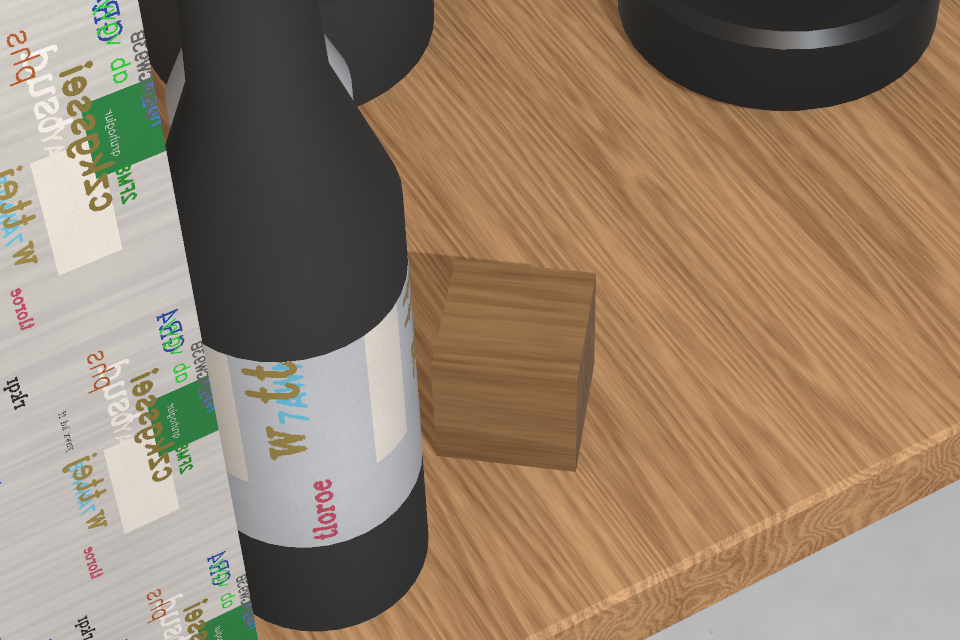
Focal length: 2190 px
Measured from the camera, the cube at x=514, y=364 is 606 millimeters away.
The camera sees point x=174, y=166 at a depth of 492 millimeters.
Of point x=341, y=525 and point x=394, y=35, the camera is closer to point x=341, y=525.
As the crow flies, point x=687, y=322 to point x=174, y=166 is 223 millimeters.
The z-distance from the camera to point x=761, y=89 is 716 millimeters.
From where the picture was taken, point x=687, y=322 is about 668 millimeters away.
